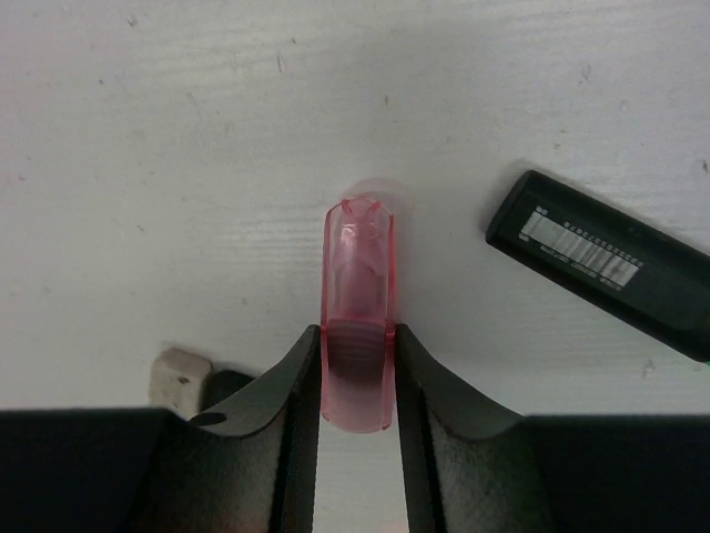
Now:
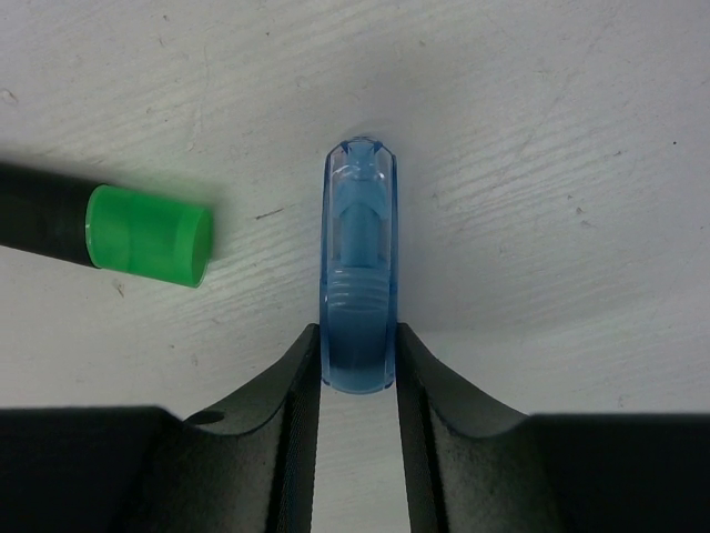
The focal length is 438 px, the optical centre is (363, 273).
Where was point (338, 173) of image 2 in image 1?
moved
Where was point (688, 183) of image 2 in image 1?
out of view
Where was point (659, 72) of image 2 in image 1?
out of view
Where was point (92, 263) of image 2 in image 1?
[708, 359]
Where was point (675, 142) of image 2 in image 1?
out of view
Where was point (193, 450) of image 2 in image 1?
on the gripper
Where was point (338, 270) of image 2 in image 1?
moved
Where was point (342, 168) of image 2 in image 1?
moved
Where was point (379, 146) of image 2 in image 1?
moved
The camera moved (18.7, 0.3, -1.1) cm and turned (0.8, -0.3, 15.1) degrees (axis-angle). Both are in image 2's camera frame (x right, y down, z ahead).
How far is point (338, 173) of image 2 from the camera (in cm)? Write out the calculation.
Same point in image 1: it moved, so can't triangulate
Depth by eye ≈ 12.4 cm
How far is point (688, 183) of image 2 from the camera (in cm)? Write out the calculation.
Same point in image 1: out of view, so can't triangulate
Depth by eye ≈ 12.8 cm
